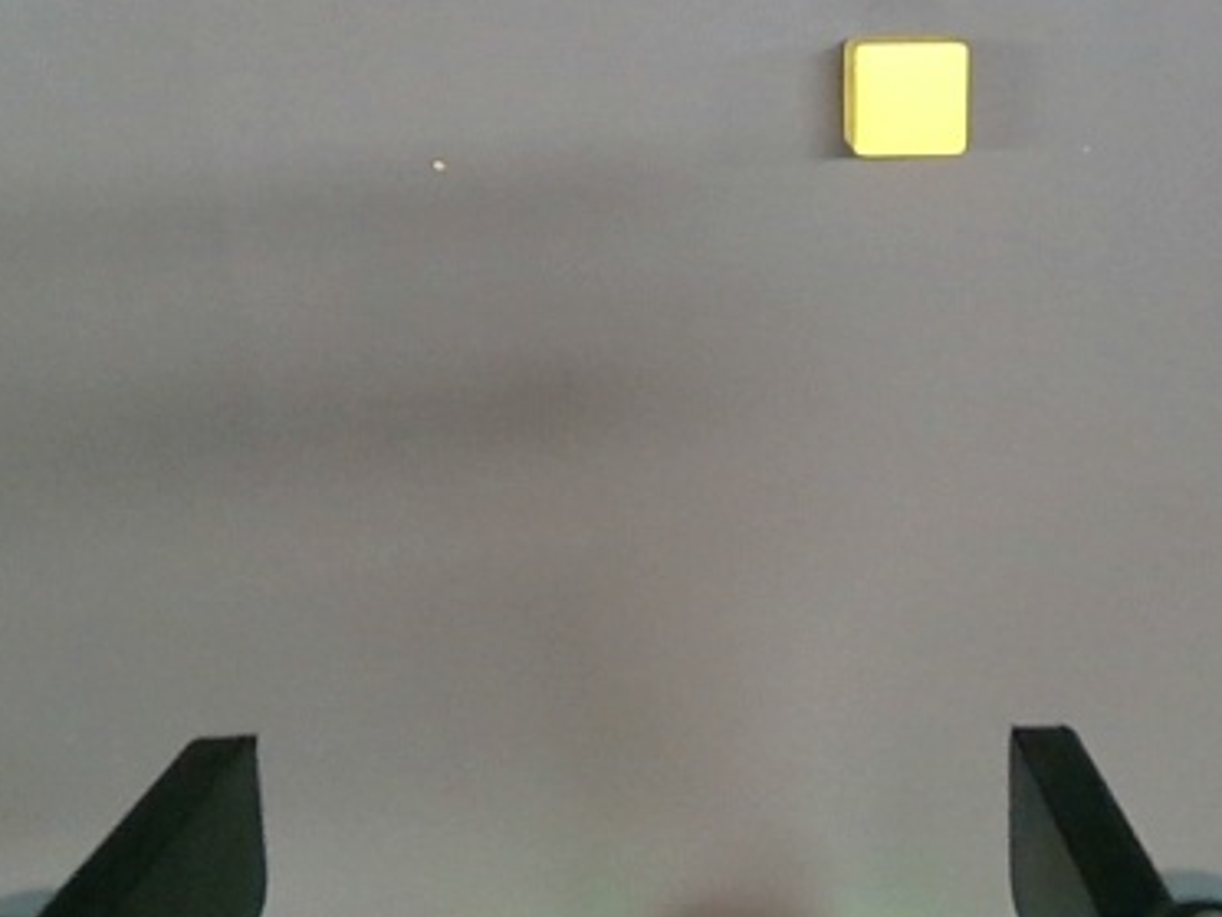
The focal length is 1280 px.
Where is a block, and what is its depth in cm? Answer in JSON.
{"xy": [908, 96], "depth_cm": 56.2}
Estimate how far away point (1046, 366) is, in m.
0.64
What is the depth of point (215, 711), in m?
0.70
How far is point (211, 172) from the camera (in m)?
0.62
